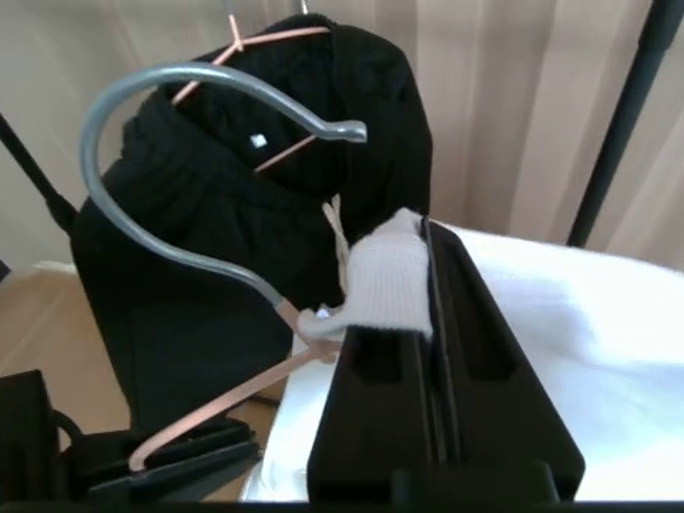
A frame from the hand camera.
Question: Looking at this photo, what's the depth of point (x=522, y=185)?
Answer: ~0.883 m.

Question: I want the one farther from the camera, point (x=17, y=204) or point (x=73, y=177).
Answer: Point (x=17, y=204).

Question: If I'm looking through this camera, how far away is point (x=344, y=89)?
Answer: ~0.519 m.

Question: camera to point (x=171, y=160) distance pls
Answer: ~0.484 m.

Question: For this image, determine the depth of point (x=587, y=24).
Answer: ~0.651 m.

Question: I'd like the distance from the camera to point (x=452, y=207).
Answer: ~1.021 m.

Question: how far is it point (x=17, y=204) to point (x=587, y=24)
Answer: ~1.617 m.

Question: What's the 3D distance point (x=452, y=207) to point (x=171, y=160)?
Answer: ~0.683 m.

